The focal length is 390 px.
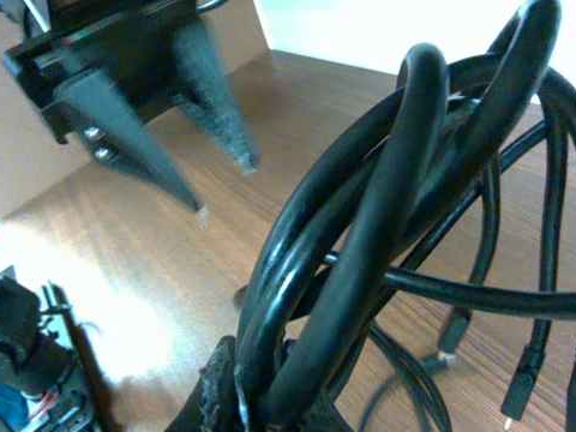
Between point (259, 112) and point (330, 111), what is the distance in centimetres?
16.7

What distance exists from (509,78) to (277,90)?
2.856ft

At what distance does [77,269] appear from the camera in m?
0.65

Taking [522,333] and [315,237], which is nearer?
[315,237]

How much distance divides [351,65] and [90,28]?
784 millimetres

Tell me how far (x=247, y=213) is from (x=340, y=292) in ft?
1.86

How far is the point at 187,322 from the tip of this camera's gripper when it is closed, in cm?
44.3

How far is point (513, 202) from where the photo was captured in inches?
19.69

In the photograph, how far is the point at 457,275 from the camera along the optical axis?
1.474ft

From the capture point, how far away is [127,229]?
0.69 metres

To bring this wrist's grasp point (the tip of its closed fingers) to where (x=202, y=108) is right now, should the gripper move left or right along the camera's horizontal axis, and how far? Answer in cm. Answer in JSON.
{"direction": "left", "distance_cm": 4.4}

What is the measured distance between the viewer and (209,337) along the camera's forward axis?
0.48 meters

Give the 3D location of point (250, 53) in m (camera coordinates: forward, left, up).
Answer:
(1.064, 0.105, 0.447)

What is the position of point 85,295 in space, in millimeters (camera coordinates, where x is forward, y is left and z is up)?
(596, 318, -126)

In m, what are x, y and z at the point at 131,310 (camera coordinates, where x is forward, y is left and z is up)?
(0.547, 0.225, -0.135)

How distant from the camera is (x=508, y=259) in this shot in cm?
44.6

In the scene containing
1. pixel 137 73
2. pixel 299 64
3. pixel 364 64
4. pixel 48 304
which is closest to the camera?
pixel 137 73

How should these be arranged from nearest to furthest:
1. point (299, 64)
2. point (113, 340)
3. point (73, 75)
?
point (73, 75)
point (113, 340)
point (299, 64)

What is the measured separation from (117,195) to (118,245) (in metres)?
0.16

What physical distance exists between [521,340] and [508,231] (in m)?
0.14

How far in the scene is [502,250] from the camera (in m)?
0.46

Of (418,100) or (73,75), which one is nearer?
(418,100)

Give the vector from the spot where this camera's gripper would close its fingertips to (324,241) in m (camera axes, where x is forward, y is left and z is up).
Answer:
(-0.016, -0.012, 0.030)

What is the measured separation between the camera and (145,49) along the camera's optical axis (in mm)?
193

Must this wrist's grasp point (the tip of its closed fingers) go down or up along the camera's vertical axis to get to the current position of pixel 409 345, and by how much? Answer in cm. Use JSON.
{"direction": "down", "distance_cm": 9.8}

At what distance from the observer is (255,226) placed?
0.60 meters

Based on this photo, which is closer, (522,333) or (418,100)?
(418,100)
